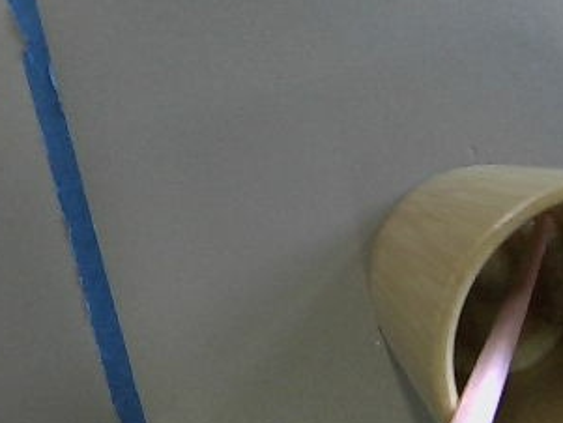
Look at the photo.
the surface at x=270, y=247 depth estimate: 31.3 cm
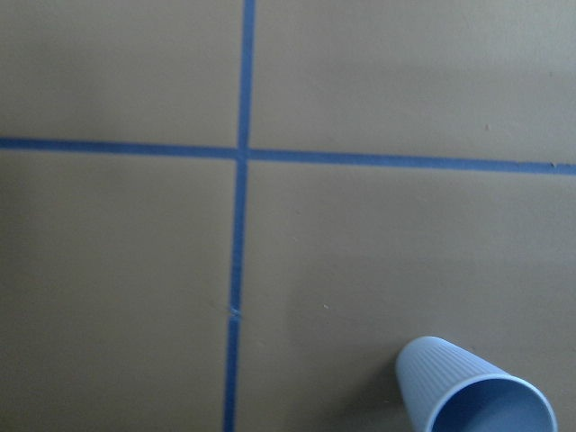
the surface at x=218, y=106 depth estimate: 34.3 cm
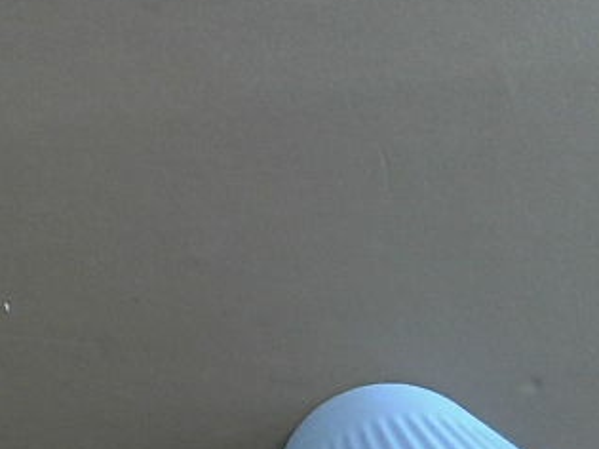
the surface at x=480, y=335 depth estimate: 22.8 cm
